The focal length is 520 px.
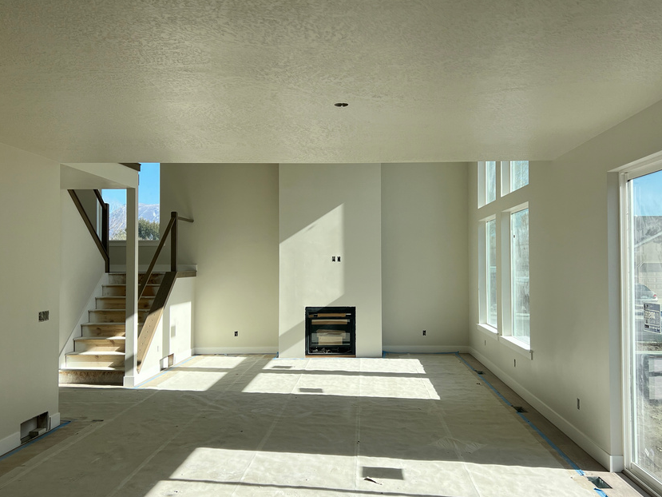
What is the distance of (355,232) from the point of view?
28.8 feet

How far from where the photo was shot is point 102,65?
2.69m

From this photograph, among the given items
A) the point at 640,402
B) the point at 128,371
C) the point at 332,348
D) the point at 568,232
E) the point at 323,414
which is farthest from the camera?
the point at 332,348

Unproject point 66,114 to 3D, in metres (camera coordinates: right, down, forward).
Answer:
(-1.75, -0.89, 3.59)

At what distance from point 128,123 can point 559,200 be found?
381 cm

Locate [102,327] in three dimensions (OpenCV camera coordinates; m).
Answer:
(-3.23, 1.12, 7.59)

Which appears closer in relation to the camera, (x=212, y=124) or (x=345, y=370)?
(x=212, y=124)

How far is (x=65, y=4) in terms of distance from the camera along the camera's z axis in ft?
6.75

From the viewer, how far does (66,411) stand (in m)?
5.78

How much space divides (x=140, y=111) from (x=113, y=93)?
1.26 feet

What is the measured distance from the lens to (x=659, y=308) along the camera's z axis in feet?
11.3

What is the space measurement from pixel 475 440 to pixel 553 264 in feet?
6.14

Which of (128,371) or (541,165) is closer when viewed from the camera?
(541,165)

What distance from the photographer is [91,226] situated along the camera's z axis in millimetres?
8113

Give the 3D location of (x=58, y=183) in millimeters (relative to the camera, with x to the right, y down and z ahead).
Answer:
(-2656, -634, 5285)

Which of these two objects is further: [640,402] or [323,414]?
[323,414]

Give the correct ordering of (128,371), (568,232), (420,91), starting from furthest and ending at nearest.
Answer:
(128,371) > (568,232) > (420,91)

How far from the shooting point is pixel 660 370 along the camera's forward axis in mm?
3402

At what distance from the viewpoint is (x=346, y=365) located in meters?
8.21

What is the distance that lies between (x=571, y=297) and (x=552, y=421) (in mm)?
1340

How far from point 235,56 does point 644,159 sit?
2731 mm

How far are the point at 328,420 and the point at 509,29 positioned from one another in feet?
13.6

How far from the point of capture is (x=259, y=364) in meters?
8.33
